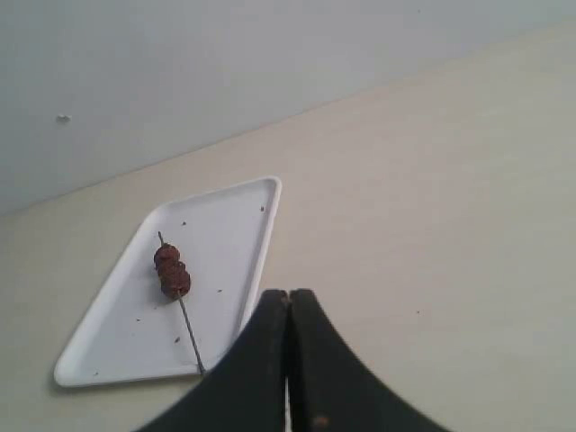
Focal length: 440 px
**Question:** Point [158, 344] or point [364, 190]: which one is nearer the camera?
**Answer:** point [158, 344]

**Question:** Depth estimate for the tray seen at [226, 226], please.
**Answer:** ~499 mm

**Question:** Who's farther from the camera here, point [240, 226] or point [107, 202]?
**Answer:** point [107, 202]

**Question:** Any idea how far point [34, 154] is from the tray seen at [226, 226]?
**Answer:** ~415 mm

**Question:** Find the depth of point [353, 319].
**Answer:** ~333 mm

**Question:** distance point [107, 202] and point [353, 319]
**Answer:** ~476 mm

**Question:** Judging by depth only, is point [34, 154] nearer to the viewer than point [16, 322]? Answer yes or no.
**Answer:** no

